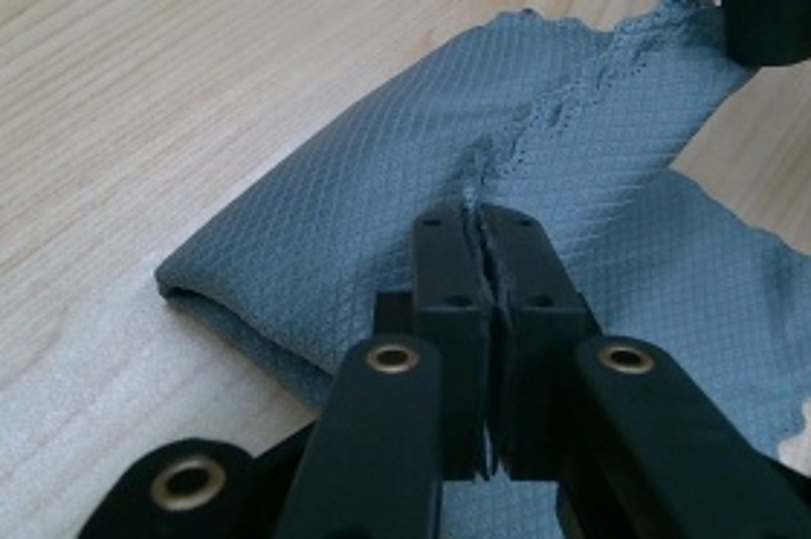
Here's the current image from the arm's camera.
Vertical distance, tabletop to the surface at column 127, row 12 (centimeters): 0.0
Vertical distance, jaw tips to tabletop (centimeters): 4.2
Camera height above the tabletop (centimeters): 14.1
